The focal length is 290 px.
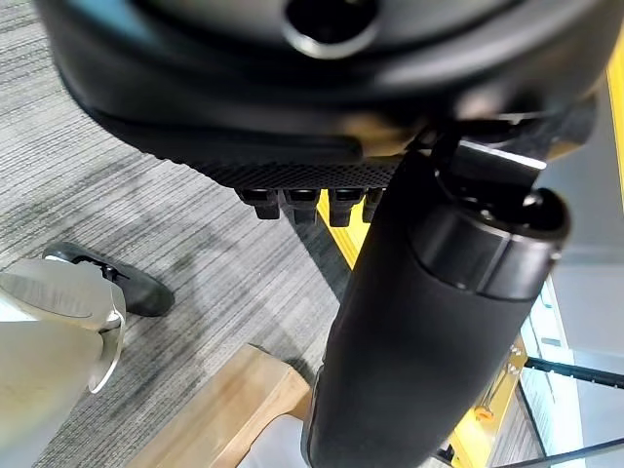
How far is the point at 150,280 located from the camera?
1.609ft

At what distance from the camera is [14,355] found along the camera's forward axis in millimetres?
159

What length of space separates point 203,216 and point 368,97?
1.898ft

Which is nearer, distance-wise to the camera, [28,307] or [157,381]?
[28,307]

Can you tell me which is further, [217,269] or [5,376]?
[217,269]

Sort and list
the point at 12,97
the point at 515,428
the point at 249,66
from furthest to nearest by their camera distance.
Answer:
the point at 515,428 → the point at 12,97 → the point at 249,66

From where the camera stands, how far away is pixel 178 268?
1.788 ft

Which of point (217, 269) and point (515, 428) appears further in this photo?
point (515, 428)

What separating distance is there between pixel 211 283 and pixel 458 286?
583mm

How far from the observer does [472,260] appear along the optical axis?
4.9 cm

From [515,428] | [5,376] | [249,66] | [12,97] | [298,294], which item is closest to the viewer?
[249,66]

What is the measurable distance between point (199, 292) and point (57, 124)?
352 millimetres

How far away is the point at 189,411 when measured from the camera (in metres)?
0.514

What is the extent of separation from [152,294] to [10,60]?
0.423 m

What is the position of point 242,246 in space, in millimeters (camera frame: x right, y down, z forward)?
(-172, 0, 611)

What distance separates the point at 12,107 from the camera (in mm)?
444

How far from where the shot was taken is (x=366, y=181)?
9.1 centimetres

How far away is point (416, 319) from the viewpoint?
0.055 m

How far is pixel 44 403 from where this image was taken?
16.4cm

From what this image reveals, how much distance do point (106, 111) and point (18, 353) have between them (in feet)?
0.623

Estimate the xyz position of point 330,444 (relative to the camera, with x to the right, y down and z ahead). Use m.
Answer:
(0.001, 0.053, 0.079)

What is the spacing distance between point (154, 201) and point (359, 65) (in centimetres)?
58.0

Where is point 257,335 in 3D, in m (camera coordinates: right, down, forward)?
(-0.142, 0.188, 0.622)
